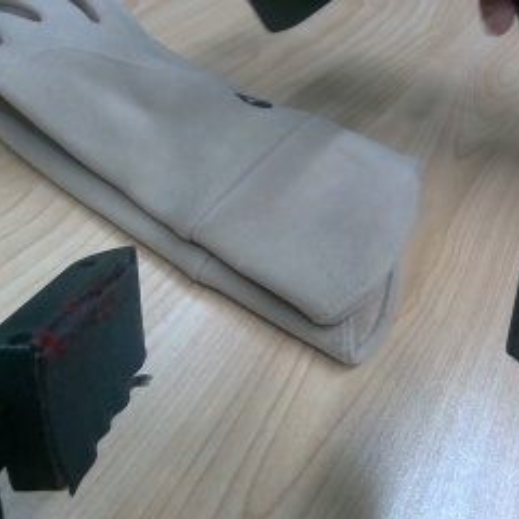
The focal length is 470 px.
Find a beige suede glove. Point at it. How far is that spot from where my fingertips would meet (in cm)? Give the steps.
Where the fingertips would meet: at (323, 291), depth: about 11.4 cm
Beige suede glove: at (269, 200), depth: about 15.7 cm
Forward = object depth - fingertip depth = 15.7 - 11.4 = 4.3 cm
Right of the fingertips: about -1.4 cm
Down from the fingertips: about -2.7 cm
Straight-line distance = sqrt(forward^2 + right^2 + down^2) = sqrt(4.3^2 + (-1.4)^2 + (-2.7)^2) = 5.3 cm
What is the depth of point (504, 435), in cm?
13.7
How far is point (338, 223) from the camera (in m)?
0.155
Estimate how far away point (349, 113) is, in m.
0.242
